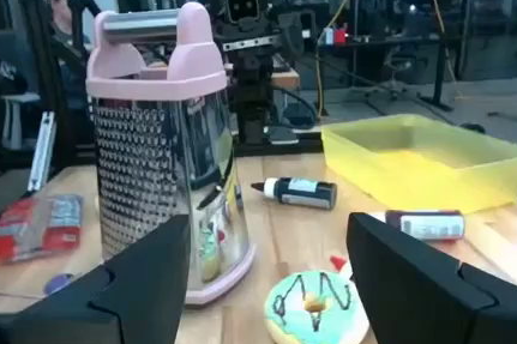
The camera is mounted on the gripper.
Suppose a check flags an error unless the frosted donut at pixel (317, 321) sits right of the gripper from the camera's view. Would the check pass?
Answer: yes
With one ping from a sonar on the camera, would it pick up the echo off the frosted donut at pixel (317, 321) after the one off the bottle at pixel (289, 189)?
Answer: no
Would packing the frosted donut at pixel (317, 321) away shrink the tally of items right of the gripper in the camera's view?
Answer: yes
